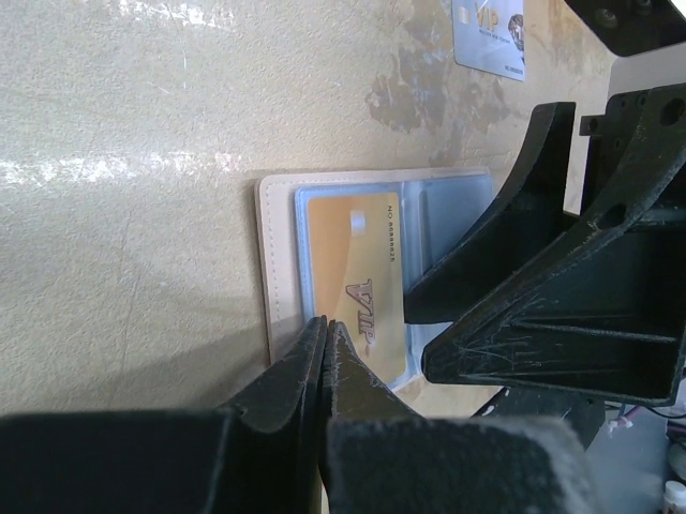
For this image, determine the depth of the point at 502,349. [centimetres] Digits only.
14.4

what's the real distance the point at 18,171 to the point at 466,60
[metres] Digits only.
0.217

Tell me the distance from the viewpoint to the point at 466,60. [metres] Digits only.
0.233

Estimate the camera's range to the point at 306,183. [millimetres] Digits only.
159

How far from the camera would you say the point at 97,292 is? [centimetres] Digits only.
11.4

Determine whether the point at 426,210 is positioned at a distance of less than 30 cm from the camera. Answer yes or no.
Yes.

